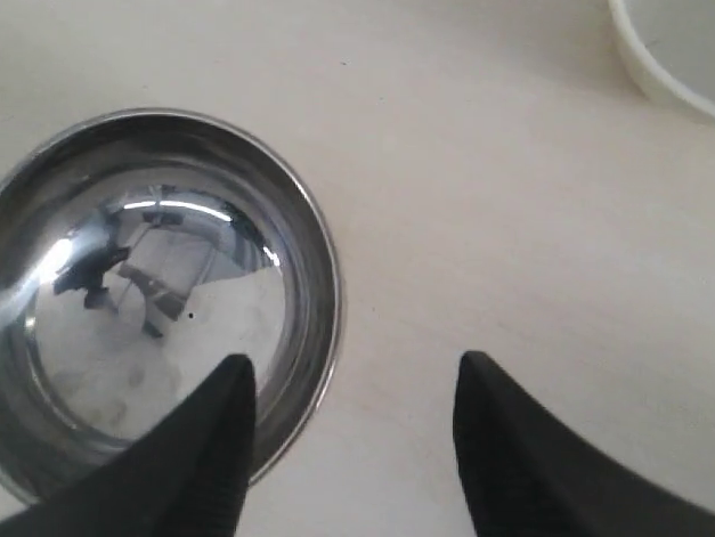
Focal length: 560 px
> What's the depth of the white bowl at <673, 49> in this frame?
0.238 m
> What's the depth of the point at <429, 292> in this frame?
0.234 m
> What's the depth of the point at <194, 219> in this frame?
0.245 m
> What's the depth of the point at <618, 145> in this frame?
0.235 m
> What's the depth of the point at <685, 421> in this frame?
0.219 m
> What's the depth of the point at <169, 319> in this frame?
0.243 m
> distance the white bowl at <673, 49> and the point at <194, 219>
0.218 m
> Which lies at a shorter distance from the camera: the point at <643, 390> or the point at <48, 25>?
The point at <643, 390>
